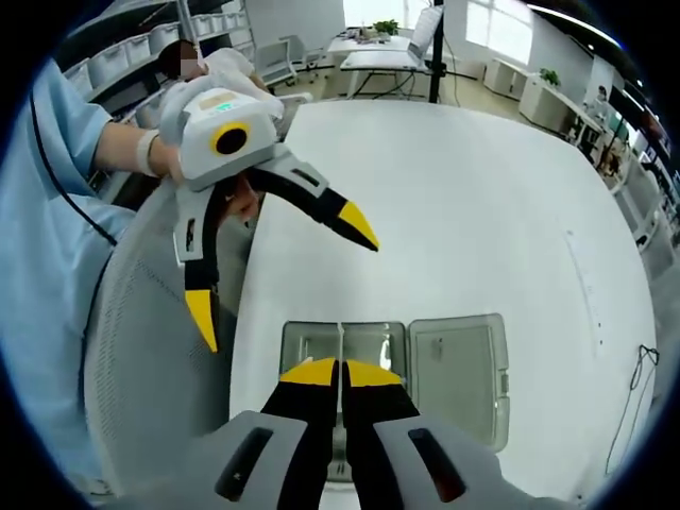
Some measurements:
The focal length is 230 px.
Is the box at 309,342 at less than 100 mm from the camera? (Y/N) -> N
What's the distance between the box at 309,342 and point 264,276? -> 120 mm
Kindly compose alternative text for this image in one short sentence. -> Two yellow-tipped grippers are positioned at a white table holding an open, translucent container.
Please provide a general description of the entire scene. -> The photograph shows a wide, fisheye view of a white table in a bright indoor workspace, with a gripper with yellow-tipped fingers at the bottom edge. A second, similar gripper is held by a person at the left, and an open, translucent grey container lies on the table. Desks, chairs, plants and shelves holding bins are visible in the background.
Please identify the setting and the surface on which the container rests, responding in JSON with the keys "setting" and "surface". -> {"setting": "indoor office or laboratory workspace", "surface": "white tabletop"}
